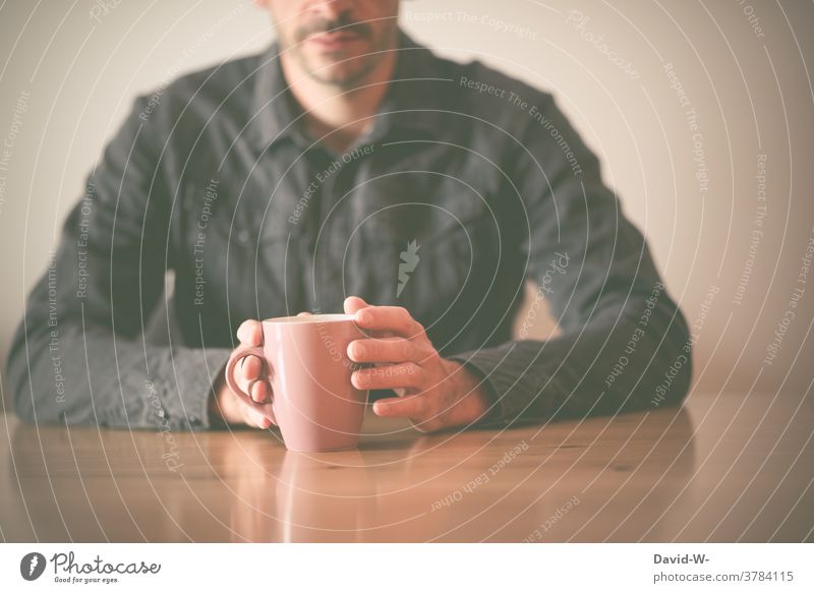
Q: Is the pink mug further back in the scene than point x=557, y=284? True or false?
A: False.
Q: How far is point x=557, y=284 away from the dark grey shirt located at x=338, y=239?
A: About 0.23 meters.
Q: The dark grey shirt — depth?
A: About 1.23 meters.
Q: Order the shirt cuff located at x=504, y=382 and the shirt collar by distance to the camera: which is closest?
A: The shirt cuff.
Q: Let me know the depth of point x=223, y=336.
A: About 1.23 meters.
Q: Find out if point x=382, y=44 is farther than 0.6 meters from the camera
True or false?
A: True.
